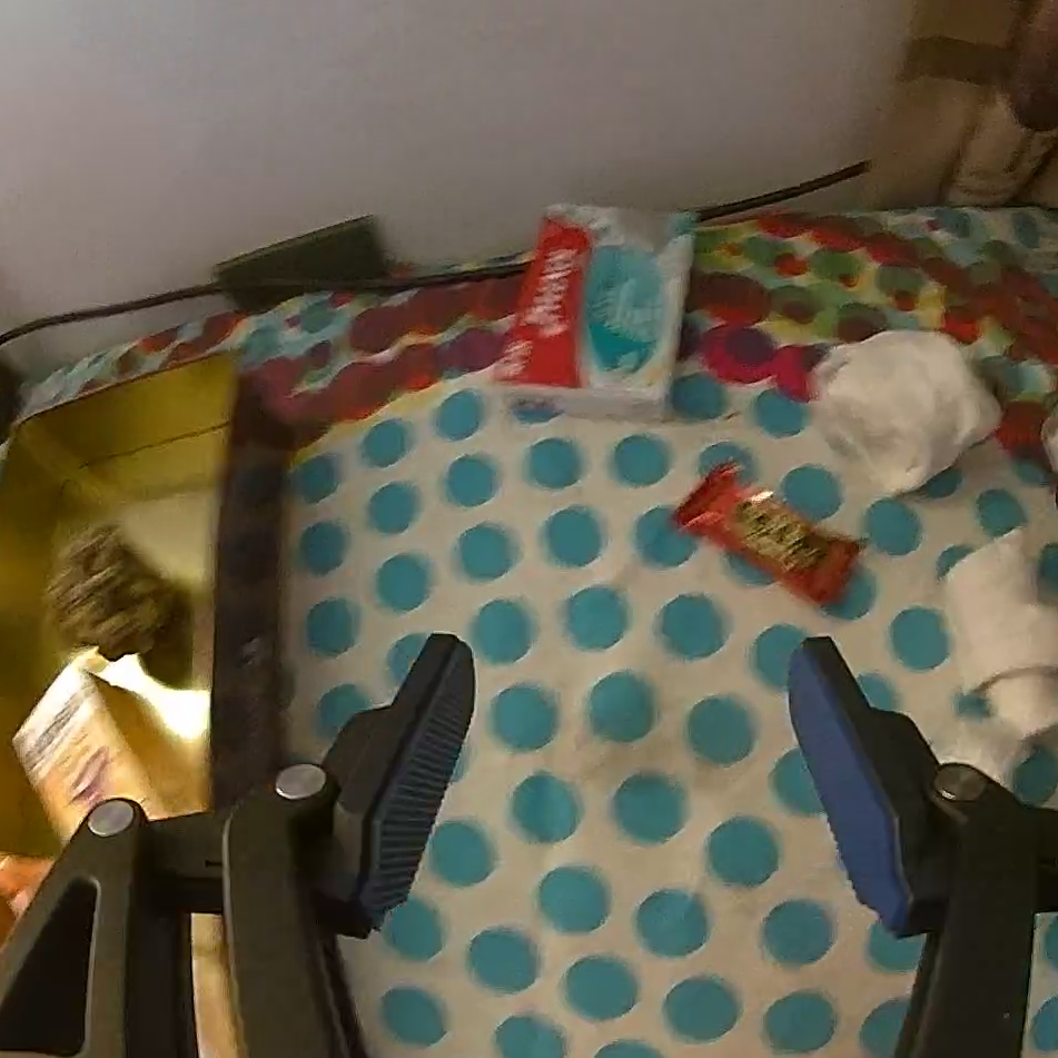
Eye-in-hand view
What does the candy bar measure lengthwise?

64 mm

Estimate the candy bar's real width, not how big it looks in the image.

24 mm

Depth reading at the rolled white tissue?

187 mm

What's the distance from my viewpoint to the gold box?

276 mm

Can you estimate how far the rolled white tissue seen at column 1014, row 632 is from the gold box seen at column 118, row 454?

396 mm

